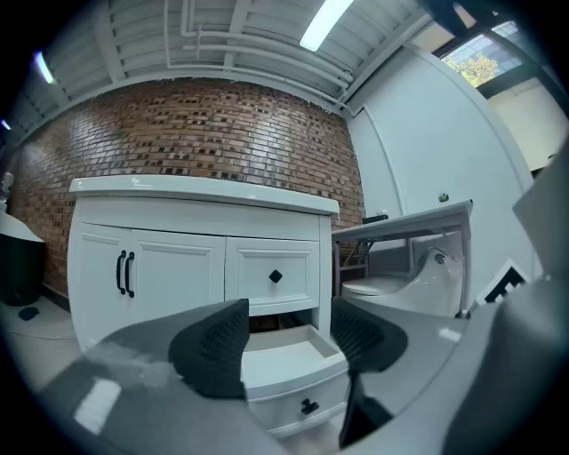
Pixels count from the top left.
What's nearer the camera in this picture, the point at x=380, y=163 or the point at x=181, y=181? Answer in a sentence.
The point at x=181, y=181 is closest.
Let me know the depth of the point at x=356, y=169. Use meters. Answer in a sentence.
It's 1.275 metres away.
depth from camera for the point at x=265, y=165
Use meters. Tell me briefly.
Maybe 0.932 metres.
